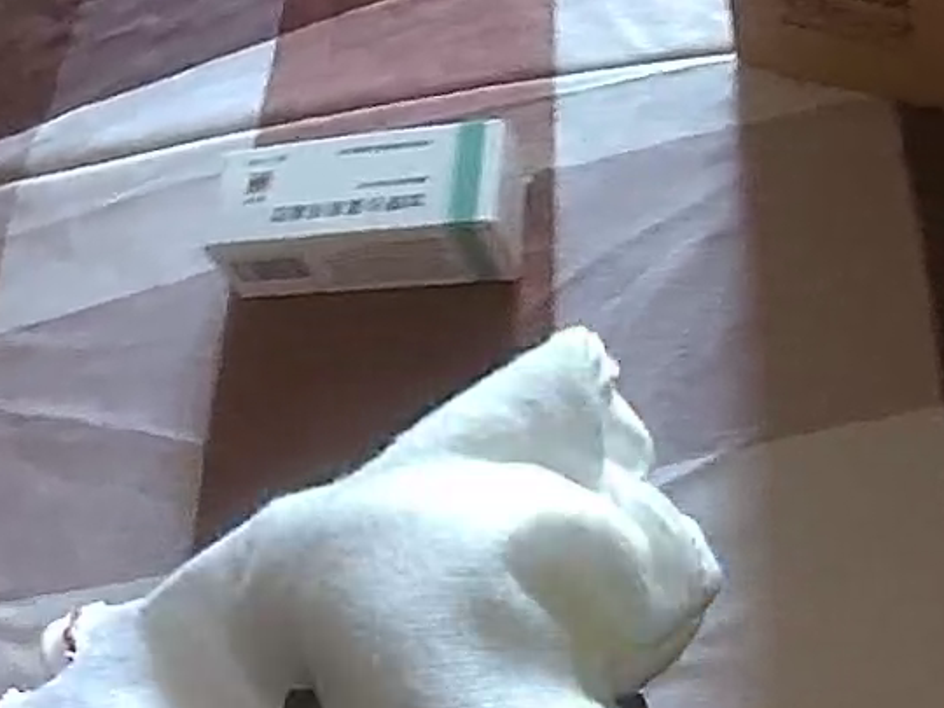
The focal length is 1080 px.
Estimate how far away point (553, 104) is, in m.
0.335
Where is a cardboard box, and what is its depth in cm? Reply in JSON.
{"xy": [397, 201], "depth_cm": 29.9}
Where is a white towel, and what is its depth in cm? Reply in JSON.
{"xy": [465, 596], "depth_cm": 9.7}
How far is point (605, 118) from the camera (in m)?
0.327
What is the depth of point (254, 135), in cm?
36.9
